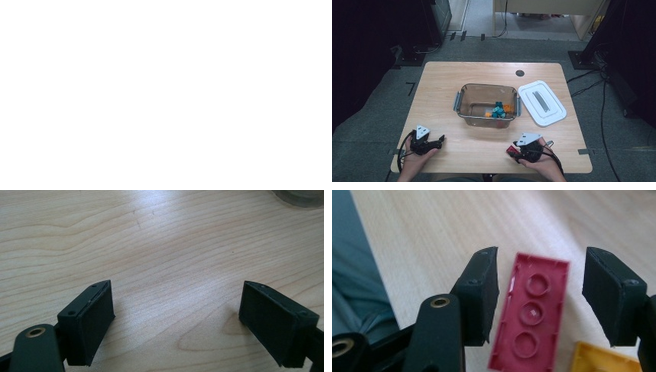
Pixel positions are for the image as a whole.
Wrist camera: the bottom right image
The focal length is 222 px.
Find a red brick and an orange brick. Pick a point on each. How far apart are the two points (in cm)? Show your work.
Red brick: at (530, 314), depth ≈ 12.0 cm
Orange brick: at (604, 359), depth ≈ 11.7 cm
Offset in the image plane ≈ 4.6 cm
Depth offset = 12.0 - 11.7 = 0.3 cm
Straight-line distance = √(offset in the image plane² + depth offset²) = √(4.6² + 0.3²) = 4.6 cm
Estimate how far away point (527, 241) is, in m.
0.148
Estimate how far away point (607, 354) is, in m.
0.117
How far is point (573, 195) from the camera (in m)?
0.160
